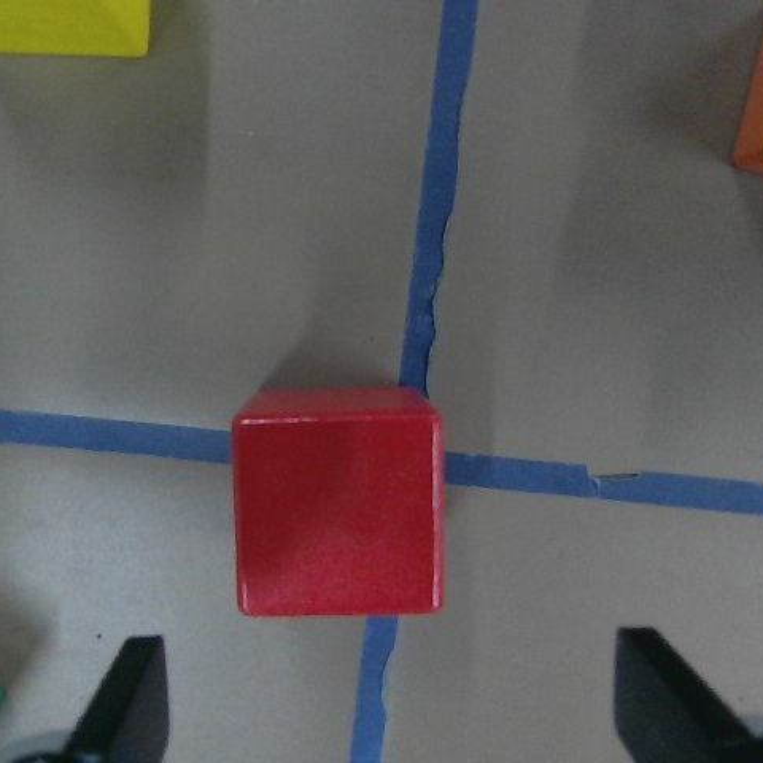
The red block seen at 339,501 lies at roughly 0.172 m from the camera.
In the left-right direction, the red block seen at 339,501 is displaced from the claw by 0.010 m left.
To bring the jaws onto the red block seen at 339,501 vertically in the wrist view, the gripper should travel 0.028 m up.
